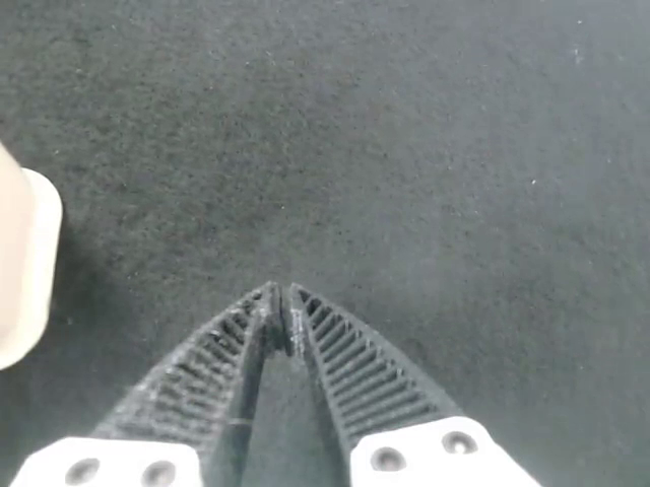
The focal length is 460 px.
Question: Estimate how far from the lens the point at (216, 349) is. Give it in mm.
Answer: 105 mm

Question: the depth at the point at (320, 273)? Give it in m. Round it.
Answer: 0.18 m

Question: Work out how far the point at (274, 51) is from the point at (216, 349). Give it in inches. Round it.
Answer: 6 in

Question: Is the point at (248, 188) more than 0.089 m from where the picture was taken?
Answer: Yes

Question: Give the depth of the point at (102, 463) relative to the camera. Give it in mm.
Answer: 72 mm

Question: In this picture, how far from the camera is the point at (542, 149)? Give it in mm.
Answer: 221 mm

